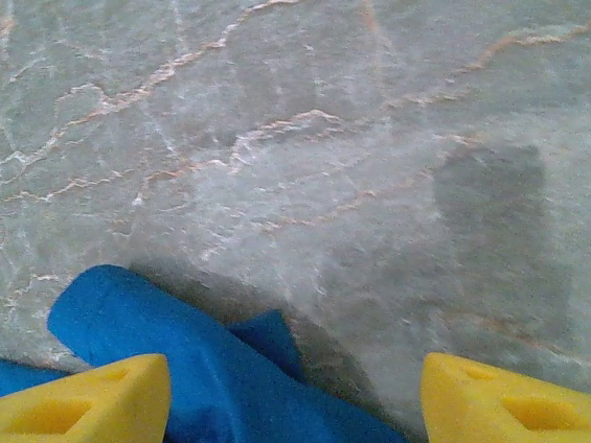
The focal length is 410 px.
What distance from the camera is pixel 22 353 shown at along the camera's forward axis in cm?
20.1

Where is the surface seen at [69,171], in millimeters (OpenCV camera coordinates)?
(-99, -22, 177)

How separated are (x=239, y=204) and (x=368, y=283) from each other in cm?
5.3

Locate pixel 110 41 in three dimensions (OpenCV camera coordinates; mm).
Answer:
(-74, -72, 162)

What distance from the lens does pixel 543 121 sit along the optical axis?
10.6 cm

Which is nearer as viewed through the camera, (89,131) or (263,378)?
(263,378)

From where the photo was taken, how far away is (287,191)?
13.7cm

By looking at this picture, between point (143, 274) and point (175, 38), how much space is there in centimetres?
9.2

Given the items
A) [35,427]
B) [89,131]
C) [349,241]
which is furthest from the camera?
[89,131]

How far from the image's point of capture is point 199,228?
0.152 m

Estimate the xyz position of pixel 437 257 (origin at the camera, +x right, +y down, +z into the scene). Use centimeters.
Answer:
(4.2, 1.1, 12.0)

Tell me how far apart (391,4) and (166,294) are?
120 millimetres

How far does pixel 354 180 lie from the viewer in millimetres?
128

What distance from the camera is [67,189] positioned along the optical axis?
0.585 feet

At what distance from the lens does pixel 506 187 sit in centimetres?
11.1

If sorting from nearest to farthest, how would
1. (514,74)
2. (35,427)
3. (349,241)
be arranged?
(35,427) → (514,74) → (349,241)

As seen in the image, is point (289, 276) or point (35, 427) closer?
point (35, 427)

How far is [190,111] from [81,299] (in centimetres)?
7.9

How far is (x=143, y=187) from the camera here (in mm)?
161

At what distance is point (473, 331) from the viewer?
118 millimetres

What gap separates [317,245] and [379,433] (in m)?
0.059

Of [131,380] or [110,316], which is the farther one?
[110,316]

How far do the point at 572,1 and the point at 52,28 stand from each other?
7.52 inches
